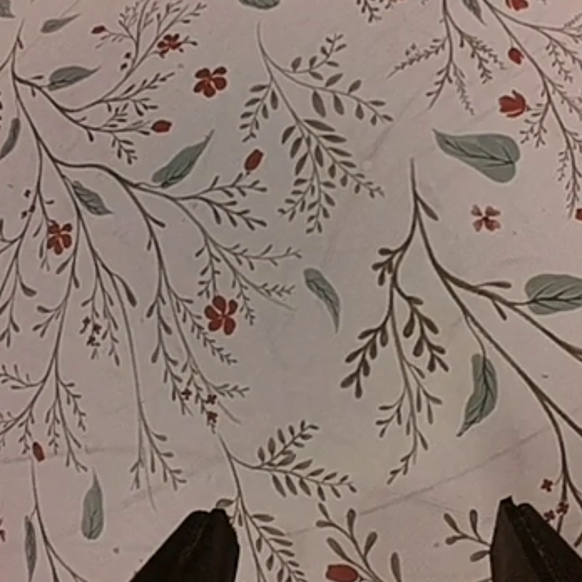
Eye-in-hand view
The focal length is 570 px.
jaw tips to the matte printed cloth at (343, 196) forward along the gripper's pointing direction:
138 mm
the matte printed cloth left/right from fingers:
left by 4 mm
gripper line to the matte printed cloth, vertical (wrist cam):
up by 13 mm
